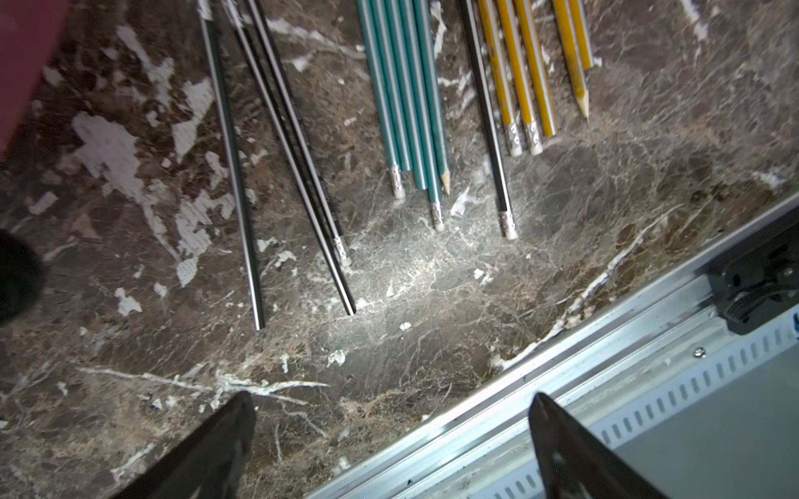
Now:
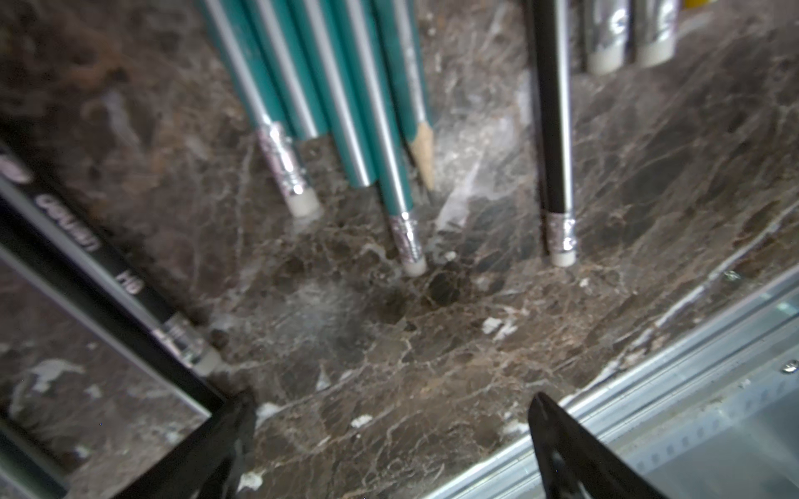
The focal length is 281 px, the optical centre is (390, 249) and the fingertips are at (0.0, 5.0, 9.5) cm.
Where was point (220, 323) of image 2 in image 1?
[354, 246]
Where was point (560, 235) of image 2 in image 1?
[507, 222]
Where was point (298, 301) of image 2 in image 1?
[387, 240]
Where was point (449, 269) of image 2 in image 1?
[456, 235]
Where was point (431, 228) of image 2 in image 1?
[448, 214]
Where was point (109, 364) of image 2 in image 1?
[306, 258]
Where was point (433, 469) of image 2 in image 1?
[444, 386]
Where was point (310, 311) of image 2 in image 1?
[392, 247]
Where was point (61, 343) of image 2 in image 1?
[294, 243]
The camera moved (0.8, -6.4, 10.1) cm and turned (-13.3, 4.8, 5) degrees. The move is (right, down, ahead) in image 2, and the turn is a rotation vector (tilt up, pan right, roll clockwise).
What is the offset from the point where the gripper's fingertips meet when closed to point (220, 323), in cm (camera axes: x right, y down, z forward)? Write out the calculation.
In image 1: (354, 246)
Lens distortion: small
Without the rotation = (354, 246) rotated by (13.3, -4.8, -5) degrees = (325, 183)
Shift in y = 183 - 323 = -140 px
Pixels from centre = 183 - 249 = -66 px
Depth = (focal length × move down - pixels from centre × move ahead) / shift = (281 × (-6.4) - (-66) × 10.1) / (-140) = (-1798.4 - (-666.6)) / (-140) = -1131.8 / (-140) = 8.1 cm
Right of the camera = (x - centre x) × depth / focal length = (220 - 390) × 8.1 / 281 = -4.9 cm
Down from the camera = (y - centre y) × depth / focal length = (323 - 249) × 8.1 / 281 = 2.1 cm
Offset = (right, down, depth) - fingertips = (-4.9, 2.1, 8.1) - (0.0, 5.0, 9.5) = (-4.9, -2.9, -1.4) cm
Between the fingers? no
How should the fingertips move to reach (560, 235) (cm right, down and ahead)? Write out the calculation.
In image 1: (507, 222)
Lens distortion: small
Without the rotation = (507, 222) rotated by (13.3, -4.8, -5) degrees = (480, 146)
Shift in y = 146 - 235 = -89 px
Pixels from centre = 146 - 249 = -103 px
Depth = (focal length × move down - pixels from centre × move ahead) / shift = (281 × (-6.4) - (-103) × 10.1) / (-89) = (-1798.4 - (-1040.3)) / (-89) = -758.1 / (-89) = 8.5 cm
Right of the camera = (x - centre x) × depth / focal length = (560 - 390) × 8.5 / 281 = 5.1 cm
Down from the camera = (y - centre y) × depth / focal length = (235 - 249) × 8.5 / 281 = -0.4 cm
Offset = (right, down, depth) - fingertips = (5.1, -0.4, 8.5) - (0.0, 5.0, 9.5) = (5.1, -5.4, -1.0) cm
Between the fingers? no
